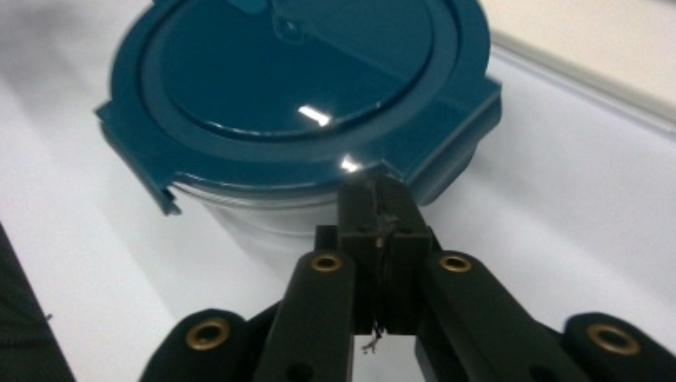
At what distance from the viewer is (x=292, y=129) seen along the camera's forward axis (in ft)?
0.39

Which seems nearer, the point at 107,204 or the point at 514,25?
the point at 107,204

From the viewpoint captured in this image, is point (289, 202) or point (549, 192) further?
point (549, 192)

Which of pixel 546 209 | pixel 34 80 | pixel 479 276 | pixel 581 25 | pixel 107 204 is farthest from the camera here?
pixel 34 80

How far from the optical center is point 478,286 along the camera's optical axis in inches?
2.56

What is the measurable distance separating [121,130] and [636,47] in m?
0.25

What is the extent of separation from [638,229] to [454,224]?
0.08 meters

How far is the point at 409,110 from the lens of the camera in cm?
12.0

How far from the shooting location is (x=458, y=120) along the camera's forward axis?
0.12m

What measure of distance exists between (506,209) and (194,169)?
0.14 m

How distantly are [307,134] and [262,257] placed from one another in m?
0.07

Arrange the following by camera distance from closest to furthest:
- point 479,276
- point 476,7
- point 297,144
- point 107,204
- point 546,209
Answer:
1. point 479,276
2. point 297,144
3. point 476,7
4. point 546,209
5. point 107,204

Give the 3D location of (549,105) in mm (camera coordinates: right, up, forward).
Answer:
(116, 47, 199)

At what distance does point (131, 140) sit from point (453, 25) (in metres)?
0.12

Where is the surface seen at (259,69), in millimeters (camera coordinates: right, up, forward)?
(-29, 45, 133)

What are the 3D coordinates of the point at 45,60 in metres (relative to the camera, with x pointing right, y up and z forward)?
(-0.211, 0.094, 0.257)

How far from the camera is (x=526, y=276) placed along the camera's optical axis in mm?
152

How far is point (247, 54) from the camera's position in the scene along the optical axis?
137 mm

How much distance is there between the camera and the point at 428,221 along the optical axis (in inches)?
6.65

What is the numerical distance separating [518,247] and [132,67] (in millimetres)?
176

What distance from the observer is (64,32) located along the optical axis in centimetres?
27.3

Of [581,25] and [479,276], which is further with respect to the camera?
[581,25]

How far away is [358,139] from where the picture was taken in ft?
0.34
